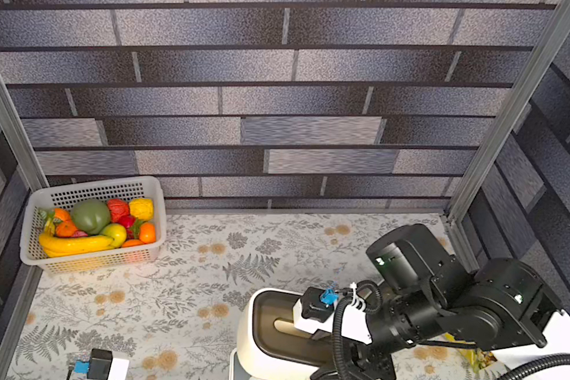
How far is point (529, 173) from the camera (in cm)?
96.5
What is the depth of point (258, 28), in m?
0.887
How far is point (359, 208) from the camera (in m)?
1.277
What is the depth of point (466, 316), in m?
0.396
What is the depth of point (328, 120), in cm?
105.3
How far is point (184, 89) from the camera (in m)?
0.993
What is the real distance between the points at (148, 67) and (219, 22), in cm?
18.6
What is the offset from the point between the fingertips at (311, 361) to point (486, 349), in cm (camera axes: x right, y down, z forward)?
14.2, -5.6, -16.6
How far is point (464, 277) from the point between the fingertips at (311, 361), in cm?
22.7
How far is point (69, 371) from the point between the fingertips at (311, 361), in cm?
31.6
